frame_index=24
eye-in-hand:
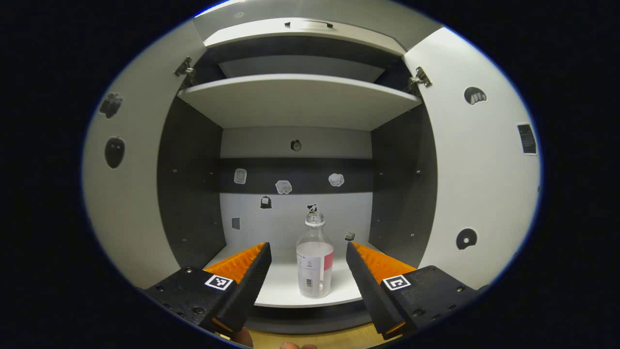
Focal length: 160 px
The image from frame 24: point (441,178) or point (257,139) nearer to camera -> point (441,178)
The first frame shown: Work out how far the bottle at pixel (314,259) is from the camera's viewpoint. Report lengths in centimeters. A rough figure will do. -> 20 cm
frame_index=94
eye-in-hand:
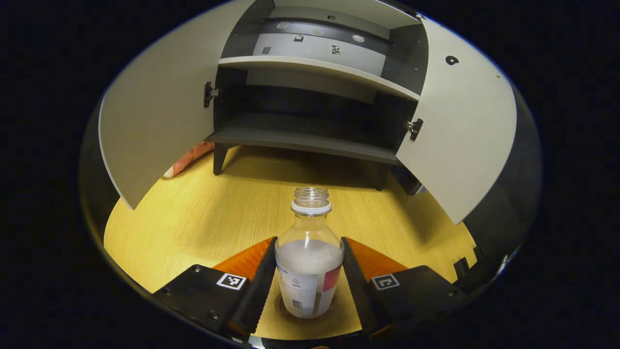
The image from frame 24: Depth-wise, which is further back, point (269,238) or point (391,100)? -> point (269,238)
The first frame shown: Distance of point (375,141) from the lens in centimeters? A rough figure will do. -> 45 cm
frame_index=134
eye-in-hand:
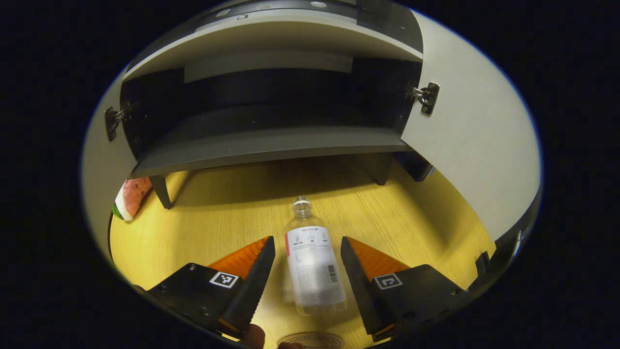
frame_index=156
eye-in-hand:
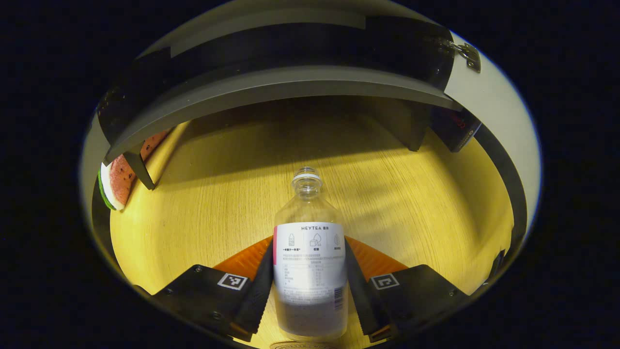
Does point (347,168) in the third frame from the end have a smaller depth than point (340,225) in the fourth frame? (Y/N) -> N
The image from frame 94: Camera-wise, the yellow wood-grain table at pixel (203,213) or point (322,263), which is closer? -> point (322,263)
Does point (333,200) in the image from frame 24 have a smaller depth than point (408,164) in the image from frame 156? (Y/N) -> N
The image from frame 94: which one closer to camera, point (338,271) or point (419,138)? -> point (338,271)
